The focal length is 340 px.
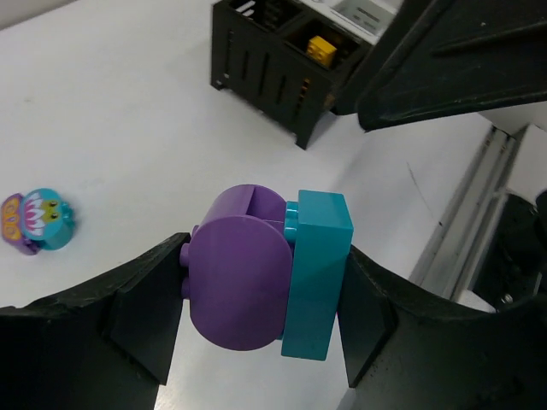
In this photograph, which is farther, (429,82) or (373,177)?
(373,177)

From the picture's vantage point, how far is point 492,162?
0.585 meters

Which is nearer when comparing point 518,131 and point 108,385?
point 108,385

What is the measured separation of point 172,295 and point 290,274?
4.5cm

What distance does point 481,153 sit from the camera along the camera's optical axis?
58.0cm

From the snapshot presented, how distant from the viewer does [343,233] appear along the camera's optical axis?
11.5 cm

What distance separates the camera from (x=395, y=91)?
127mm

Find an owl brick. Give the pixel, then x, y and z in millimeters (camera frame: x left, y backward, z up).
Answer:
(36, 220), at (249, -348, -13)

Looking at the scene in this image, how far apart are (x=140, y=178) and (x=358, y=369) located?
1.287ft

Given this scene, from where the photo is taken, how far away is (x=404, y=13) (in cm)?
19.7

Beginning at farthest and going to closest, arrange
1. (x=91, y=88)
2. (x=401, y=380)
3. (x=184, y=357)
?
(x=91, y=88) → (x=184, y=357) → (x=401, y=380)

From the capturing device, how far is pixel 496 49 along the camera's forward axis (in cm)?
11.8

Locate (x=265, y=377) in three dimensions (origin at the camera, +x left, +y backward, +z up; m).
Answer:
(0.008, -0.345, -0.175)

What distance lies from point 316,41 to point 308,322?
420 millimetres

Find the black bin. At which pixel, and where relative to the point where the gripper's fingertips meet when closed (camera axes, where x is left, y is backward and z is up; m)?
(273, 59), offset (-0.007, -0.268, 0.202)

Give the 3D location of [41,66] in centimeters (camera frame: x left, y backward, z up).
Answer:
(34.3, -49.1, 21.0)

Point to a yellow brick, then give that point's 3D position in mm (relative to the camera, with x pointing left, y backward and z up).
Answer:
(320, 47), at (-63, -445, 214)

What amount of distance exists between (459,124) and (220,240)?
2.009ft

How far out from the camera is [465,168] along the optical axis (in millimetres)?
544

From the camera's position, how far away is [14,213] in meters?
0.348
